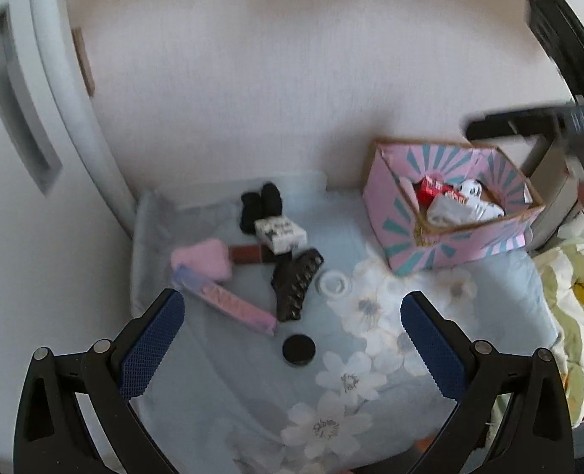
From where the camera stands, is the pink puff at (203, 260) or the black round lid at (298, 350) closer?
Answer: The black round lid
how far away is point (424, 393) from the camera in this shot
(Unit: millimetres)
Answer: 246 mm
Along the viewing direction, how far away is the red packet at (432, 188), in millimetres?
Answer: 398 mm
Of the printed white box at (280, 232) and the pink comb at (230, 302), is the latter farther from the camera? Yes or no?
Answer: No
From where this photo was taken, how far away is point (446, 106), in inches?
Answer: 12.6 in
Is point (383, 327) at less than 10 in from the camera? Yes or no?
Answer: No
